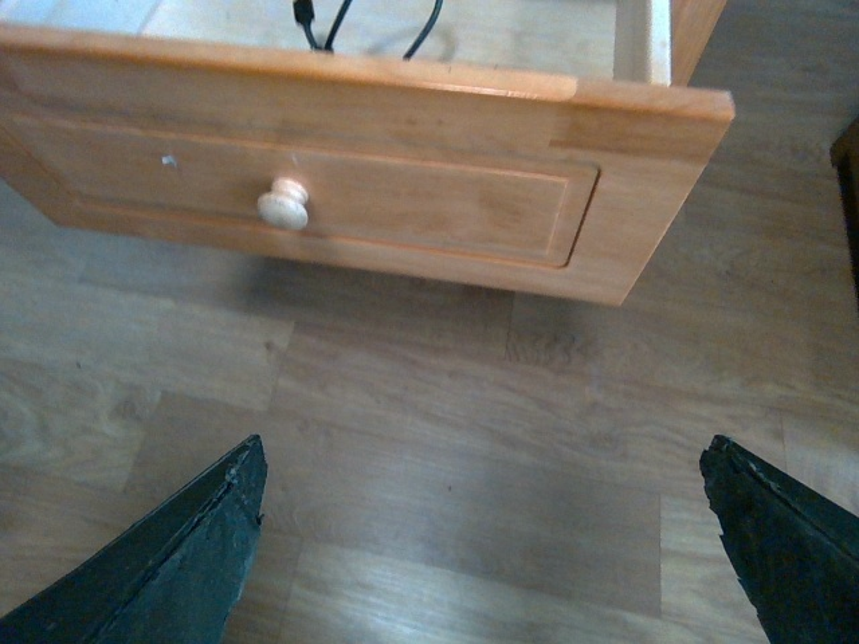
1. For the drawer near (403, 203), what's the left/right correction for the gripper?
Probably 0.022 metres to the left.
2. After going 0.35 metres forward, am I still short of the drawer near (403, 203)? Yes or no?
No.
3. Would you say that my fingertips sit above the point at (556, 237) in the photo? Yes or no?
No.
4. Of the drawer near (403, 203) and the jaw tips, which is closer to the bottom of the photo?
The jaw tips are nearer the bottom of the photo than the drawer near (403, 203).
